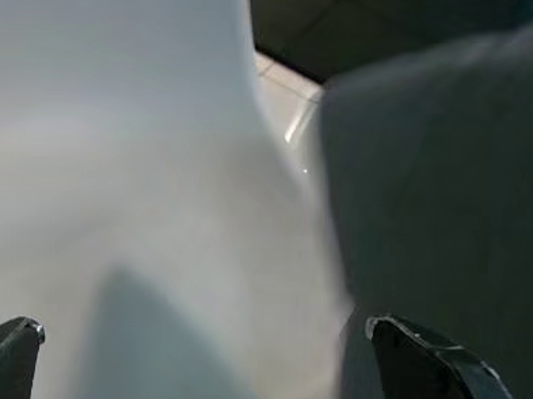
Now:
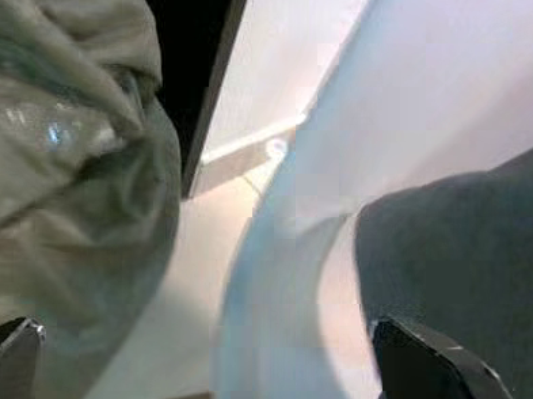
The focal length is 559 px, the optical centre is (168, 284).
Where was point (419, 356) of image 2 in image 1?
on the gripper
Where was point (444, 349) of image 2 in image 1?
on the gripper
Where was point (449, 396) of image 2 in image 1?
on the gripper
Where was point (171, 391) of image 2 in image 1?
out of view
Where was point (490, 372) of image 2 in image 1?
on the gripper
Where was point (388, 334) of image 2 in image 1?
on the gripper
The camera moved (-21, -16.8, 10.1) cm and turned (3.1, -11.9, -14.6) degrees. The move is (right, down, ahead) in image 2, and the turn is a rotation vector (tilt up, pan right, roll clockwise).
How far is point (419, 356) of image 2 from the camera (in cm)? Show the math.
Match in image 1: it moves with the camera, so can't triangulate
Depth by eye: about 9.3 cm
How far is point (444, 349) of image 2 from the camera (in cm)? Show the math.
Match in image 1: it moves with the camera, so can't triangulate
Depth by eye: about 9.1 cm
